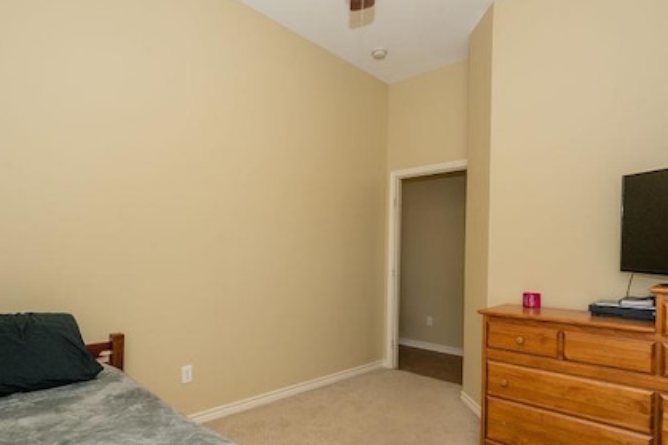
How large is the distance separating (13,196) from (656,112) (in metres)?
3.58

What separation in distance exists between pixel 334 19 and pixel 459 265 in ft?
10.4

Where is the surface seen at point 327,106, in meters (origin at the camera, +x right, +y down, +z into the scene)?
(-0.07, -1.05, 3.95)

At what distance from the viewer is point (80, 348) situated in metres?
1.98

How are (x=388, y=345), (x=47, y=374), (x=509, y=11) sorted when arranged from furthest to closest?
(x=388, y=345)
(x=509, y=11)
(x=47, y=374)

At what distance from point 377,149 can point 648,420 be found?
10.3 ft

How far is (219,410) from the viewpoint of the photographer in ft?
9.60

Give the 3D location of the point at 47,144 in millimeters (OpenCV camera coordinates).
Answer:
(-1621, -430, 2323)

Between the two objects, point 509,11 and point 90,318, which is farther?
point 509,11

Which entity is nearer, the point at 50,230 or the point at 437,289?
the point at 50,230

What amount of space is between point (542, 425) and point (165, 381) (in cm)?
232

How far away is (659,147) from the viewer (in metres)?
2.49

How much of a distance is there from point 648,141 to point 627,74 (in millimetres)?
426

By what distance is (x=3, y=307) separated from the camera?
2.11 meters

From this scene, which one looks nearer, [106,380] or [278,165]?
[106,380]

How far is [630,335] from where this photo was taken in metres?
2.05

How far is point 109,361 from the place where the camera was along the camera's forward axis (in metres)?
2.36

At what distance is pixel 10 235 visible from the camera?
7.10 ft

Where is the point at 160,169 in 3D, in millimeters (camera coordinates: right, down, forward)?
(-1167, -338, 2778)

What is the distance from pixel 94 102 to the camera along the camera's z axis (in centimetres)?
253

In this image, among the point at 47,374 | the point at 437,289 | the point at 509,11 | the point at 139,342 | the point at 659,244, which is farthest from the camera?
the point at 437,289

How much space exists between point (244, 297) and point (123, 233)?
39.8 inches

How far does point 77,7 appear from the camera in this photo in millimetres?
2515
